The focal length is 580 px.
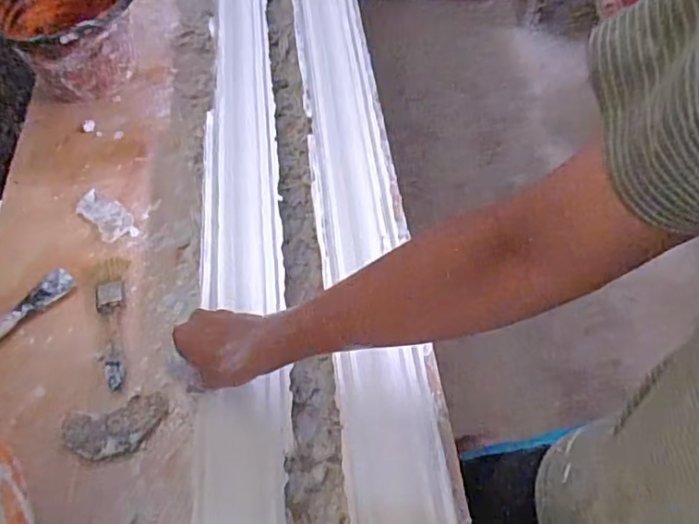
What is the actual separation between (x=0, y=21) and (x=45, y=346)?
60.9 cm

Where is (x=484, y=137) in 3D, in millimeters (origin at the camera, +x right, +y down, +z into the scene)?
(433, -404, 1959)

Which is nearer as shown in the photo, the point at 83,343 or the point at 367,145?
the point at 83,343

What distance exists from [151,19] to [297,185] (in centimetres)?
53.5

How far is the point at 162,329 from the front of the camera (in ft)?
2.397

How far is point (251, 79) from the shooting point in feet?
3.117

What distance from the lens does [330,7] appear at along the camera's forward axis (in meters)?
1.075

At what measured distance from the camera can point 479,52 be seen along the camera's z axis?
2224 mm

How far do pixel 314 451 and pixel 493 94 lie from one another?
173.5cm

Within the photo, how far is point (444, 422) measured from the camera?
0.659m

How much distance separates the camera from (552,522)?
564 millimetres

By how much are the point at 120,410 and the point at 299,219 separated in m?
0.351

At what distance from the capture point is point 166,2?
1145 millimetres

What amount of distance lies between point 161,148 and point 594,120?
4.772ft

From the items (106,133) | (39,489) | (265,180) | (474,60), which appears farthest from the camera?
(474,60)

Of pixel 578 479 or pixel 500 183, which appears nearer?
pixel 578 479

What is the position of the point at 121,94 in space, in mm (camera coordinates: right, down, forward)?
(-397, -291, 984)

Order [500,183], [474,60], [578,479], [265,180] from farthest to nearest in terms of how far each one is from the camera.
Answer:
[474,60], [500,183], [265,180], [578,479]

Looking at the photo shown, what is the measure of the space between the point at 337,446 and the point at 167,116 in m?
0.622

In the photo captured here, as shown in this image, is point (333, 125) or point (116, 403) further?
point (333, 125)

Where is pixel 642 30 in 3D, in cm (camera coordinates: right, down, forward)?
(14.1, -11.2, 30.1)

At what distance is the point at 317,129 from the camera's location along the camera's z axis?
865 millimetres

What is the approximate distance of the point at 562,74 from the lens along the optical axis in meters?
2.134
